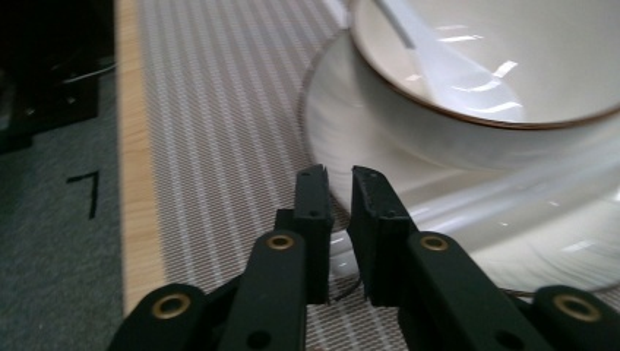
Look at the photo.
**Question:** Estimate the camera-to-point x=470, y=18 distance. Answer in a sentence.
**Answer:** From the viewpoint of this photo, point x=470, y=18 is 6.4 in away.

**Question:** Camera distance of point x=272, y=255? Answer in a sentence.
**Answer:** The distance between the lens and point x=272, y=255 is 2.5 in.

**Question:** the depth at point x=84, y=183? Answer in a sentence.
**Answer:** Point x=84, y=183 sits 37.7 in from the camera.

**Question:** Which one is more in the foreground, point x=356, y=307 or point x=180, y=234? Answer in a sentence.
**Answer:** Of point x=356, y=307 and point x=180, y=234, the camera is closer to point x=356, y=307.

